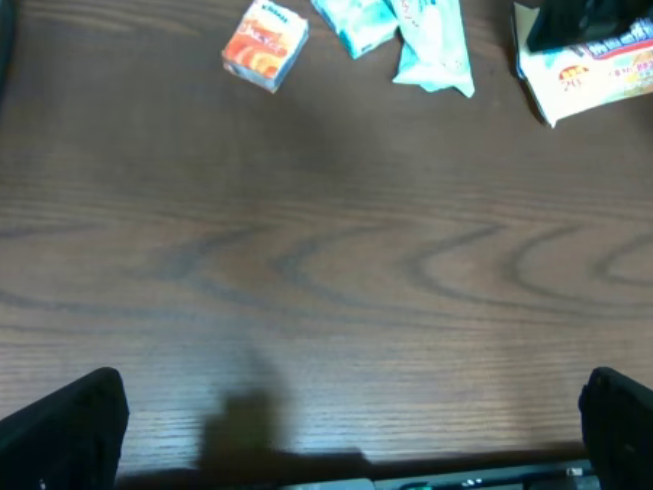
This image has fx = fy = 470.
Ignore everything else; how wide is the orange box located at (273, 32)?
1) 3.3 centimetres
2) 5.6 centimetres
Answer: 2)
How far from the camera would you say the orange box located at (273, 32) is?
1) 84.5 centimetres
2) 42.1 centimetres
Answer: 2)
